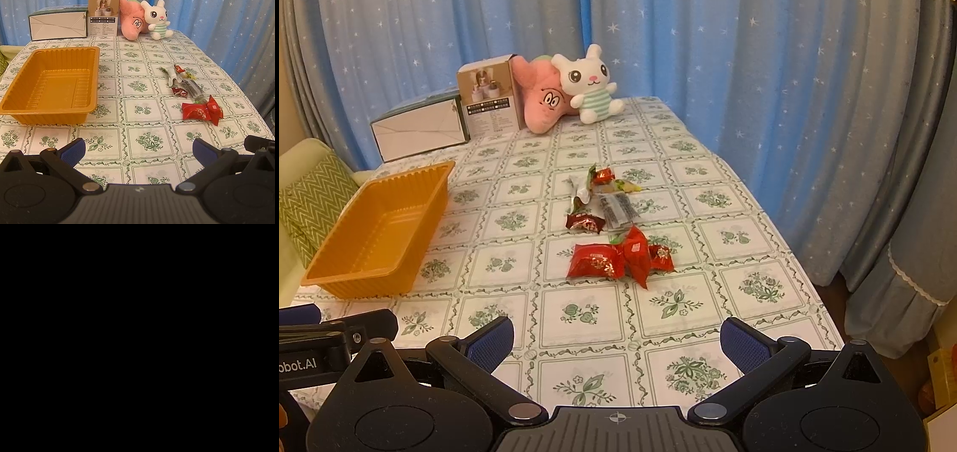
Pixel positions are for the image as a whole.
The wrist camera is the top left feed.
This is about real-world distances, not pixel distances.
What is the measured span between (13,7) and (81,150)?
1399 mm

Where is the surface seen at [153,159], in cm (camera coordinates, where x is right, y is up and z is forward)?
(3.0, -8.9, 29.9)

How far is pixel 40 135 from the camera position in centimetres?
29.8

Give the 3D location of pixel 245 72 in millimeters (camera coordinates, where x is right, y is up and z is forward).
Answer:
(856, 300, 1071)

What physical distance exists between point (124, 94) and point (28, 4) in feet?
3.629

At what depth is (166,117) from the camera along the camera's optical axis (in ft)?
1.230

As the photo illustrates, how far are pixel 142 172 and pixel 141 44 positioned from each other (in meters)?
0.534

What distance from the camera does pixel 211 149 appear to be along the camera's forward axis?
0.341 feet

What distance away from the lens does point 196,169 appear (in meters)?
0.288

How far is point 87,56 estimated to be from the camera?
458mm

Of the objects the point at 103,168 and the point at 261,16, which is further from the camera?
the point at 261,16

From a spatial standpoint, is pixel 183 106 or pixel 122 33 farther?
pixel 122 33

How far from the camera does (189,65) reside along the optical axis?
1.848 feet

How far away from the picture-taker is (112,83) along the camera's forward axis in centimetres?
44.4

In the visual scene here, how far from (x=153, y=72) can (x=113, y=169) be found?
0.334 metres

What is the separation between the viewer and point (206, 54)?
100.2 cm

